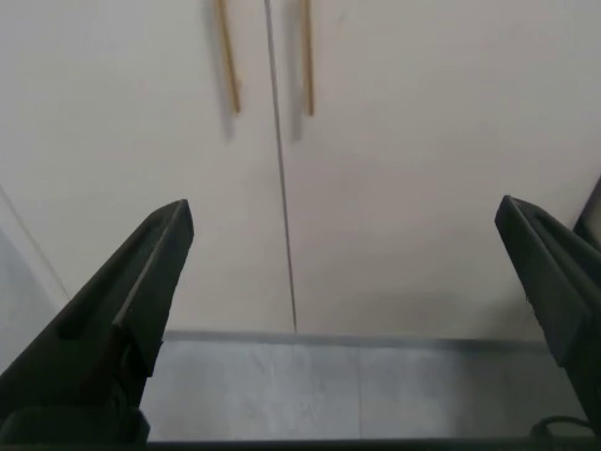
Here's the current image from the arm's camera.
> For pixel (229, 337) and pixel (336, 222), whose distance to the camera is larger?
pixel (229, 337)
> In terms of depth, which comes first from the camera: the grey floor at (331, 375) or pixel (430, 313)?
pixel (430, 313)
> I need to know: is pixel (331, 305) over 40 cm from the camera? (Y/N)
Y
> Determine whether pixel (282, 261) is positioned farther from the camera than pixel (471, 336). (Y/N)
N
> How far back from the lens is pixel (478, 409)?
73.7 cm
